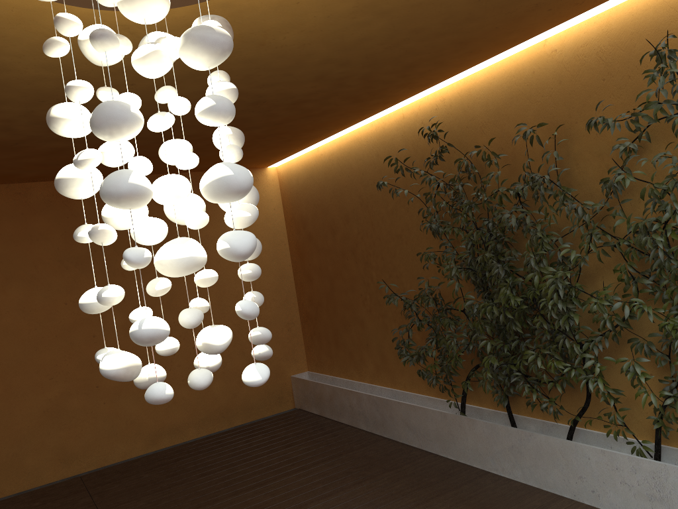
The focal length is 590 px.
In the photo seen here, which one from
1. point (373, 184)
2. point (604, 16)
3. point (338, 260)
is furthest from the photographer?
point (338, 260)

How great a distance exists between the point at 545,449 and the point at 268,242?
425 centimetres

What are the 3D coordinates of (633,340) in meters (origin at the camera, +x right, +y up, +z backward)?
(1.72, -0.51, -3.43)

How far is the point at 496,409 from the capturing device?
15.3 feet

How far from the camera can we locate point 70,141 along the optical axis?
4563mm

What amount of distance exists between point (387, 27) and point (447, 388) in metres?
3.17

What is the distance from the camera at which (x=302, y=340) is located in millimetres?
7388

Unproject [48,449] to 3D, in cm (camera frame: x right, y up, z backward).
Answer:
(-290, -194, -585)

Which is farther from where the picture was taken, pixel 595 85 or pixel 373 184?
pixel 373 184

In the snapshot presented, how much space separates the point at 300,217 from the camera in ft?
23.0

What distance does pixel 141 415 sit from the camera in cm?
633

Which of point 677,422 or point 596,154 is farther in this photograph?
point 596,154

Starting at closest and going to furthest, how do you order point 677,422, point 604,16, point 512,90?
point 677,422
point 604,16
point 512,90

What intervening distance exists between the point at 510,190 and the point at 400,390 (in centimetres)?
263

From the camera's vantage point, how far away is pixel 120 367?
1.66 meters

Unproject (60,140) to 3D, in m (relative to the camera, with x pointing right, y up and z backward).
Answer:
(-2.12, 0.87, -4.48)

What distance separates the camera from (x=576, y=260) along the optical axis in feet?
11.1

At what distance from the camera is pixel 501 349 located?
14.2ft

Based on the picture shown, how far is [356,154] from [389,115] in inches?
25.8

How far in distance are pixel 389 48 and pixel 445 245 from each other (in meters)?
1.71

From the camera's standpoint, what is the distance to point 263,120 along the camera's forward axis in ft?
16.0

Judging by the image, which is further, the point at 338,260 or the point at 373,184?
the point at 338,260

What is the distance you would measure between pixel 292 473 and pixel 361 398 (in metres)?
1.15
